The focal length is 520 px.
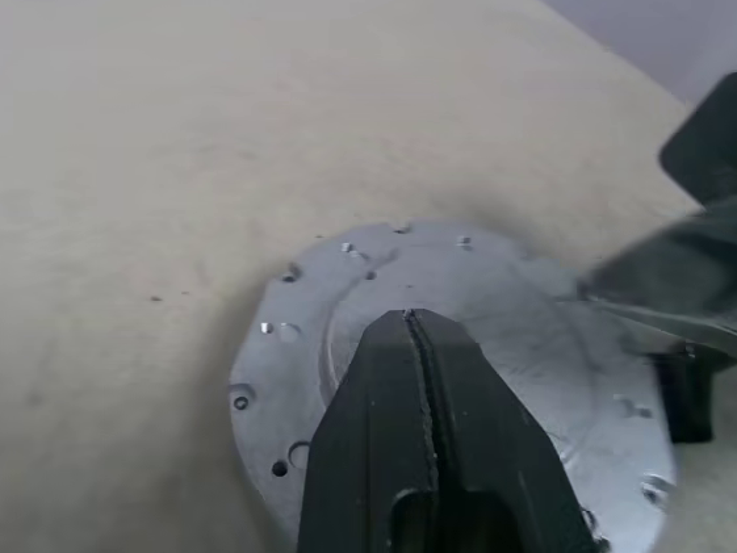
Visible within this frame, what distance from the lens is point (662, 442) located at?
11.3 centimetres

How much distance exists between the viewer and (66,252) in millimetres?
150

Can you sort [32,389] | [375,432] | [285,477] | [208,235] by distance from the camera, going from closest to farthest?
[375,432]
[285,477]
[32,389]
[208,235]

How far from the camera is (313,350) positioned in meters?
0.114

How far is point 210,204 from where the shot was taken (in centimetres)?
18.3

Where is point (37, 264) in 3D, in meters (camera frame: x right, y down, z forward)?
(-0.095, -0.003, 0.145)

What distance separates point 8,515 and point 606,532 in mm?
123

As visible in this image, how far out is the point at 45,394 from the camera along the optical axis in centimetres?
12.3

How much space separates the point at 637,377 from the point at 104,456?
0.125m

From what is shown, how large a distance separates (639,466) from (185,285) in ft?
0.417

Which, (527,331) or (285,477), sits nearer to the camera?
(285,477)

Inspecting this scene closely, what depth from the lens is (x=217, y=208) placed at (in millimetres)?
183

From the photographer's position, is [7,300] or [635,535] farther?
[7,300]

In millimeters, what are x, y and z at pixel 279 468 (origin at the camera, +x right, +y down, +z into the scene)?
(-17, 38, 100)

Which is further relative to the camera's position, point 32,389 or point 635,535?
point 32,389

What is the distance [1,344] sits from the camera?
0.128 meters

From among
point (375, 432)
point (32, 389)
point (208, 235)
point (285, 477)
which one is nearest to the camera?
point (375, 432)

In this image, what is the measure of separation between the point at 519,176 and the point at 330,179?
0.333 feet

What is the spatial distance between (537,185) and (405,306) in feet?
0.533

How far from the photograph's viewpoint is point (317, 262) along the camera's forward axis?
0.132 metres

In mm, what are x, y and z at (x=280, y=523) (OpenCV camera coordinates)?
(-16, 45, 93)

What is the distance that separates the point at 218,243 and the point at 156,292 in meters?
0.029

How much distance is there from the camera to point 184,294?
0.504ft
